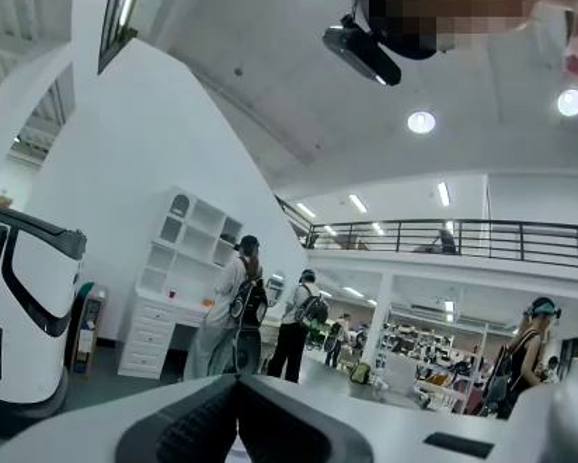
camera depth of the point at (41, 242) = 0.47m
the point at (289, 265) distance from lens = 3.49m
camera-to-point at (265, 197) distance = 3.14m
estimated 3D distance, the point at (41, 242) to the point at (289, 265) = 3.22m
